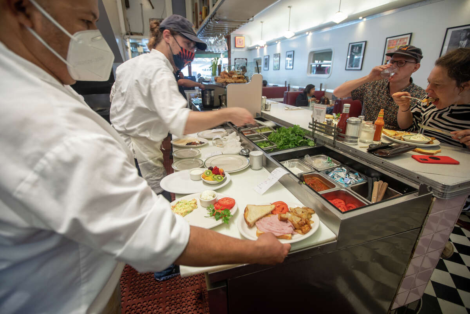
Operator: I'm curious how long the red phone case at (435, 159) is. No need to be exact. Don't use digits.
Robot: seventeen centimetres
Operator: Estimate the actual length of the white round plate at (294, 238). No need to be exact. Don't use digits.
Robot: twenty-five centimetres
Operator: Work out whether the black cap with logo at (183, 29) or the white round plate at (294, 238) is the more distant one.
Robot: the black cap with logo
